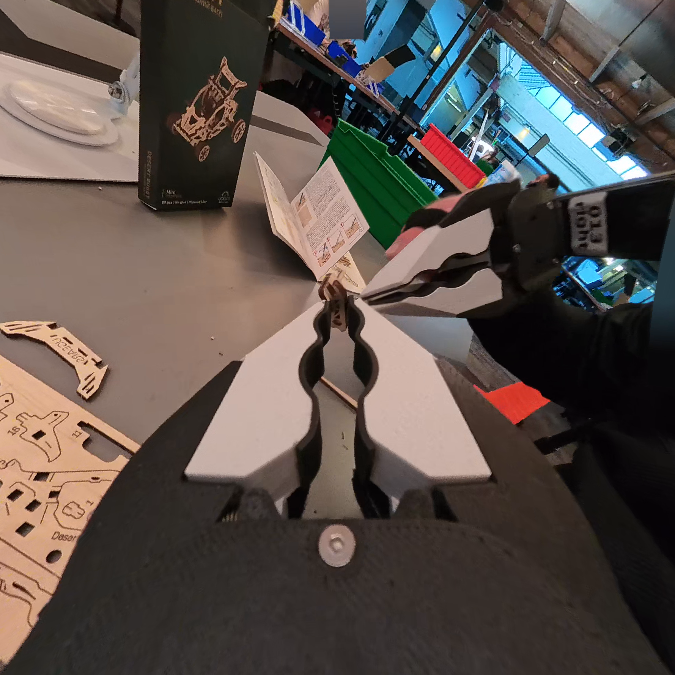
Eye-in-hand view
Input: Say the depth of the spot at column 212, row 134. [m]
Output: 0.269 metres
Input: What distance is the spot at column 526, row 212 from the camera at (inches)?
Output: 8.1 inches
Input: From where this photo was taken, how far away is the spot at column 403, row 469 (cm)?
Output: 6.5 centimetres
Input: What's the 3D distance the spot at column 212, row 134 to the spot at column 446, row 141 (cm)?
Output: 181.2 centimetres
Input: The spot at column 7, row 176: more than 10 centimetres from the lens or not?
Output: Yes
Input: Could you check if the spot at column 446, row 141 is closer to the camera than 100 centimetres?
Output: No
